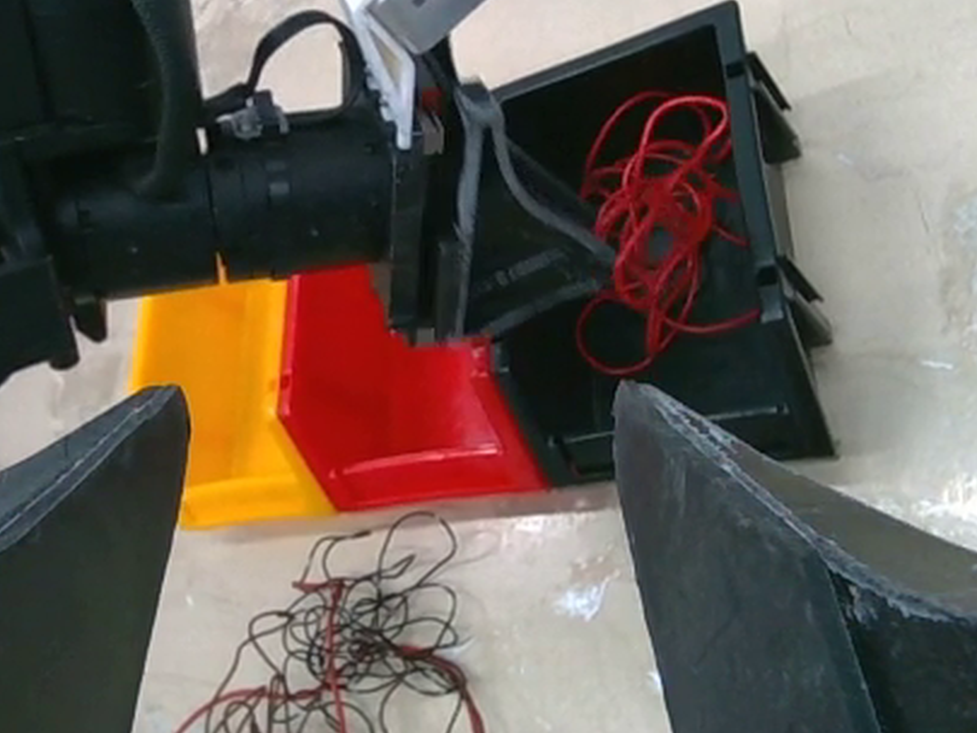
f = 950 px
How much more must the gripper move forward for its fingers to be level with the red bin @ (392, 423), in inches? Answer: 7.7 in.
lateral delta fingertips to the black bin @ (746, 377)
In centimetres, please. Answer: 14.9 cm to the right.
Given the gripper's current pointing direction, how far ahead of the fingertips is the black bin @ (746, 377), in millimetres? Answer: 151 mm.
